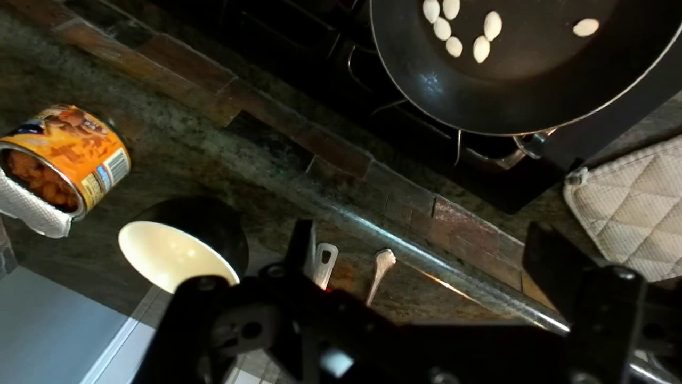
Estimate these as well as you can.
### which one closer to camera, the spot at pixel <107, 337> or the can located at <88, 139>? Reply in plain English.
Of the spot at pixel <107, 337> and the can located at <88, 139>, the one in front from the camera's view is the can located at <88, 139>.

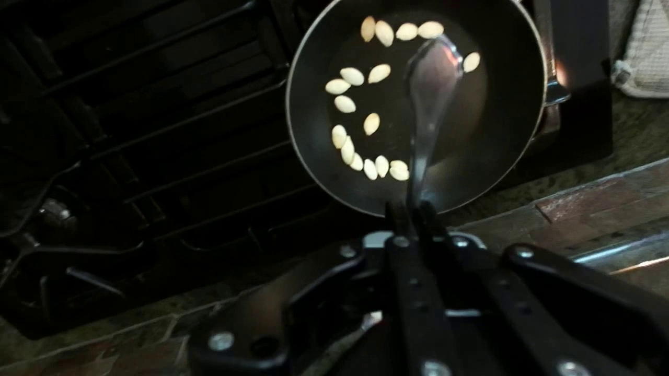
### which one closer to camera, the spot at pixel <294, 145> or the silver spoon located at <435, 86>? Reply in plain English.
Of the spot at pixel <294, 145> and the silver spoon located at <435, 86>, the one in front from the camera's view is the silver spoon located at <435, 86>.

